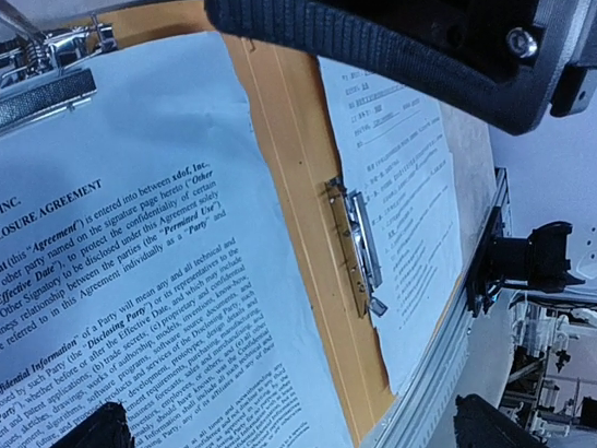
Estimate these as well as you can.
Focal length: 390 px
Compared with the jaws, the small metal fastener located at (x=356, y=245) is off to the right.
